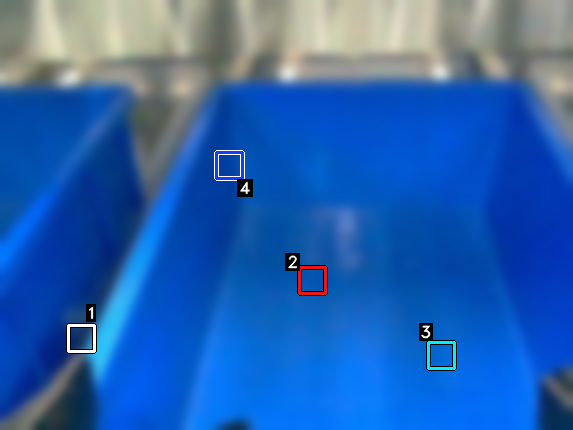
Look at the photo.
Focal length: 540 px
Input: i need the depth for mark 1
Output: 53.7 centimetres
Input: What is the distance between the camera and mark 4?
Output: 68.5 centimetres
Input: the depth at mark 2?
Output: 63.7 centimetres
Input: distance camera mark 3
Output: 53.8 centimetres
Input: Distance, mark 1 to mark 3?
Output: 36.6 centimetres
